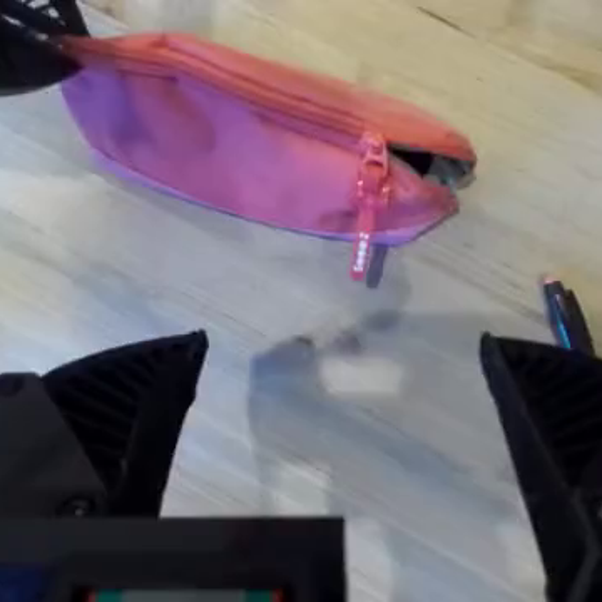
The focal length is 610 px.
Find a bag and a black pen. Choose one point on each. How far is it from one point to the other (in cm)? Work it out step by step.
Bag: pixel (305, 153), depth ≈ 29.9 cm
Black pen: pixel (566, 310), depth ≈ 35.0 cm
Difference in the image plane ≈ 16.6 cm
Depth difference = 35.0 − 29.9 = 5.1 cm
Straight-line distance = √(difference in the image plane² + depth difference²) = √(16.6² + 5.1²) = 17.4 cm
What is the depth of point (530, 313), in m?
0.360
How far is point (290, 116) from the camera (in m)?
0.287
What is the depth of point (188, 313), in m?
0.372
